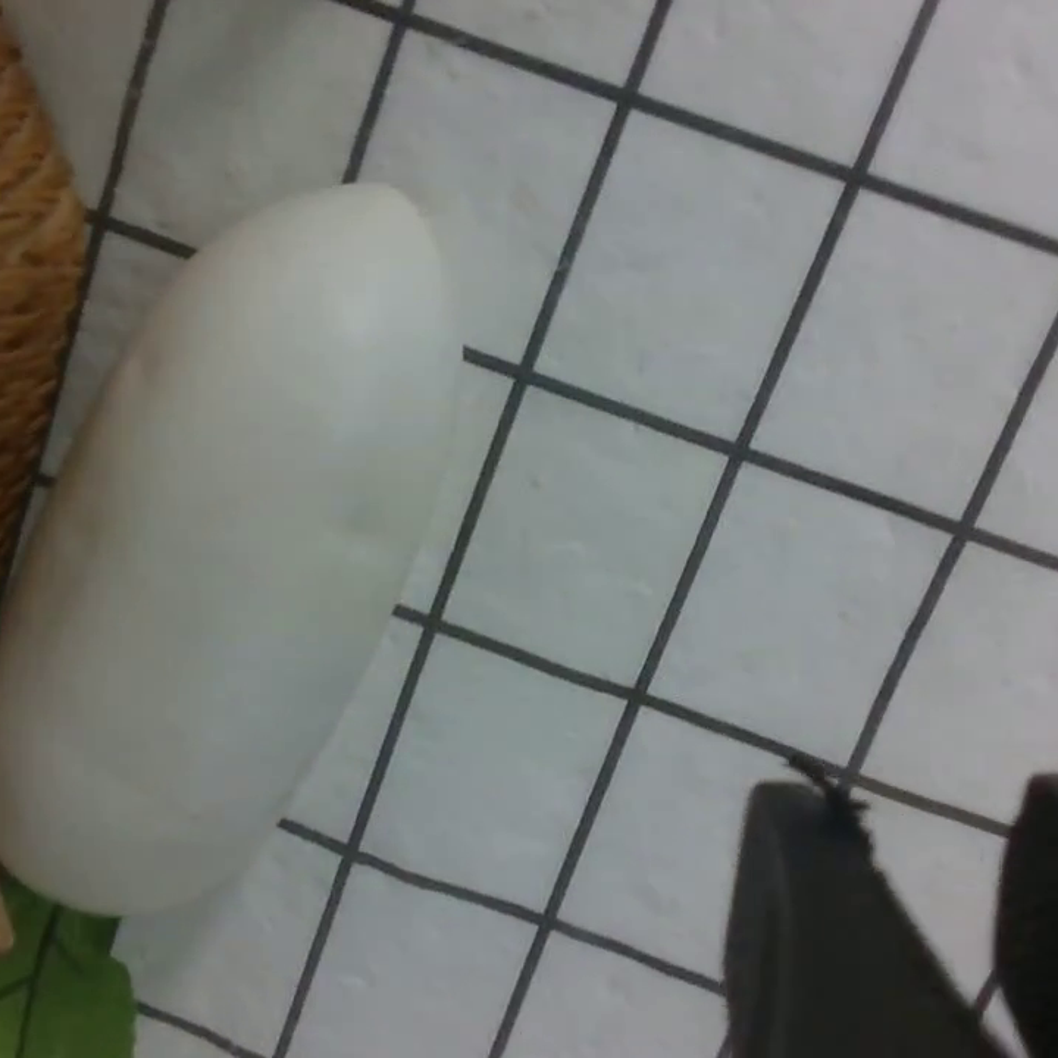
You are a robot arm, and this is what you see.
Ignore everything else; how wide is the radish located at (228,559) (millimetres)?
57 millimetres
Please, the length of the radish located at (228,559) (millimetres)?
127 millimetres
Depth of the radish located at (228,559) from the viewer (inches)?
7.6 inches
